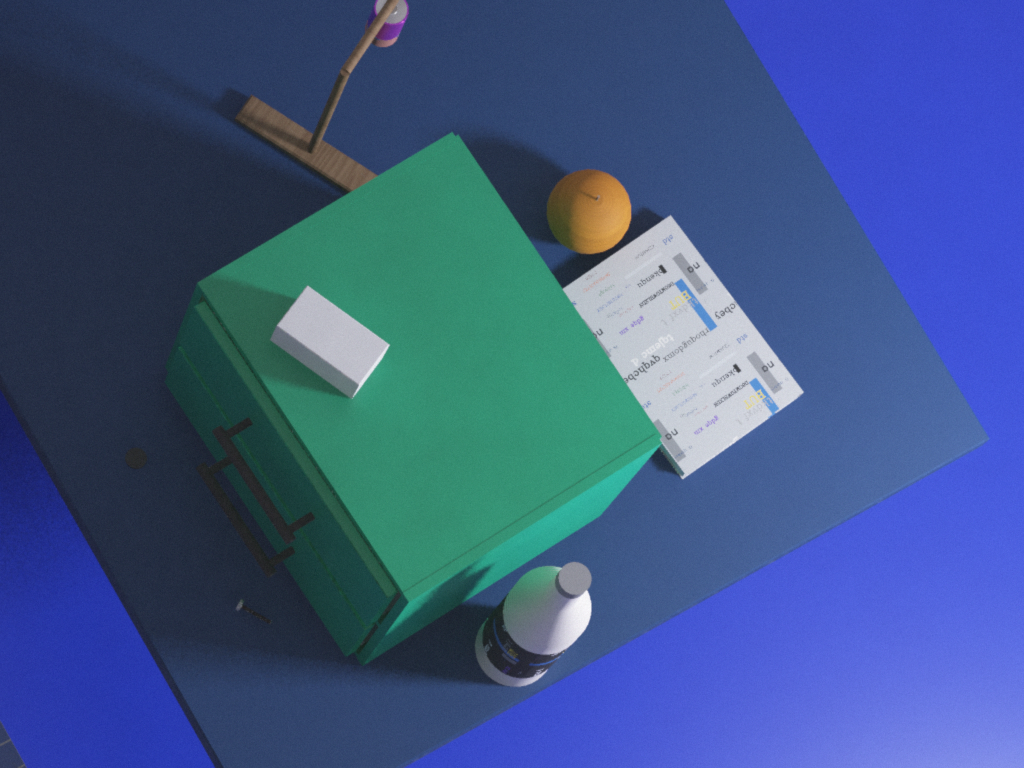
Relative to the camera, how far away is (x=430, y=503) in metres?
3.802

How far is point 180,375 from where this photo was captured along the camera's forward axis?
4.000 meters

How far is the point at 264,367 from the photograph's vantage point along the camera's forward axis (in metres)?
3.808

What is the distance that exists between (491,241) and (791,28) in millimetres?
1195

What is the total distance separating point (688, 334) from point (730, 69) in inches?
11.49

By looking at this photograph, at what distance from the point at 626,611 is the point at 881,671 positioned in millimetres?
763

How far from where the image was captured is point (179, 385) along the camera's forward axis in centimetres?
402.3

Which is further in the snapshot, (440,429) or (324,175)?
(324,175)

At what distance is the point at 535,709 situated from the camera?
470.7 centimetres

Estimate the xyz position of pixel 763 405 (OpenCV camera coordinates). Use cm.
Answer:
(24.8, 2.1, 416.7)

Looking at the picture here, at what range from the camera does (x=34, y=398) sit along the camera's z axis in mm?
4052

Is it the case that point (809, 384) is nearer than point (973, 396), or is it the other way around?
point (809, 384)

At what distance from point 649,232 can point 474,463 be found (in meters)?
0.467

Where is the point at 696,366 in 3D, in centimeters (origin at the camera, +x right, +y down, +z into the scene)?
(18.2, -1.7, 416.5)

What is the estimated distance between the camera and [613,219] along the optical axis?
4.133 metres

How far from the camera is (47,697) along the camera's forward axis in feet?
15.128

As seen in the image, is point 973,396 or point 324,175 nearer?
point 324,175
